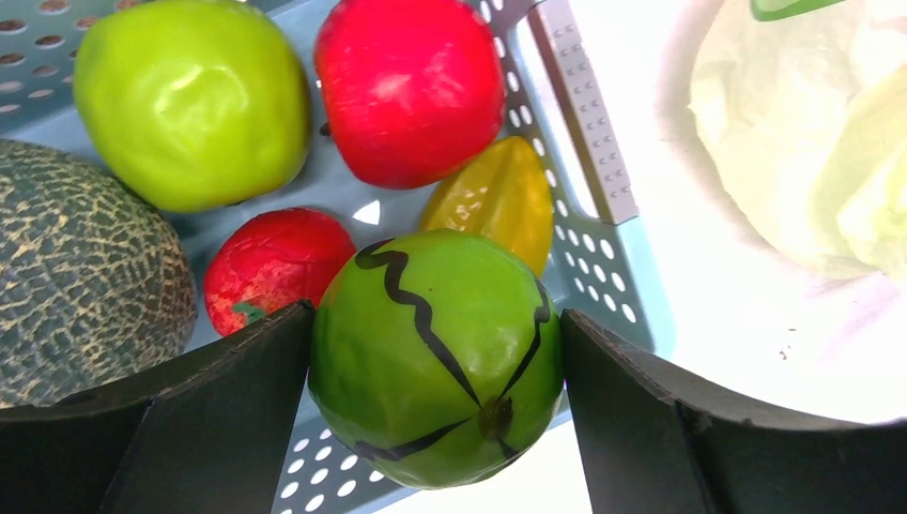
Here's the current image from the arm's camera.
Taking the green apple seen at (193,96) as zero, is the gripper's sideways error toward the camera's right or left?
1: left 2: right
2
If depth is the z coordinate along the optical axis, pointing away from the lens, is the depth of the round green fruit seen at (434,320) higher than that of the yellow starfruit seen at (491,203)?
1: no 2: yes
1
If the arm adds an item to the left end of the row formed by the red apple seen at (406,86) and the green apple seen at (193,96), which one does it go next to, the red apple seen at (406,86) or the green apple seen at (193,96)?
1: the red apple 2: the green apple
2
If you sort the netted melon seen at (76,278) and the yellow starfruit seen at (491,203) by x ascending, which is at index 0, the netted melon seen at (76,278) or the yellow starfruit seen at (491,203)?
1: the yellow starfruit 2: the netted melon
2
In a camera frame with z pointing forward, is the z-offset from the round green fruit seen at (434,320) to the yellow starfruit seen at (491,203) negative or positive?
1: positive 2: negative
1
